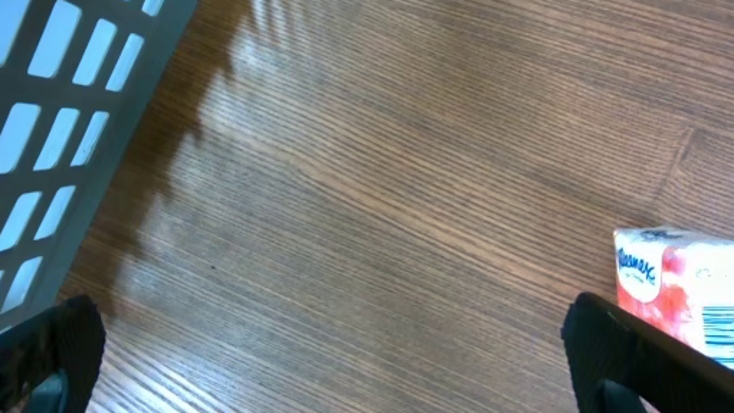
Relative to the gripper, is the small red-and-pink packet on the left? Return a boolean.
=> false
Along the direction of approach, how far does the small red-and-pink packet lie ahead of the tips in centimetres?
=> 5.7 centimetres
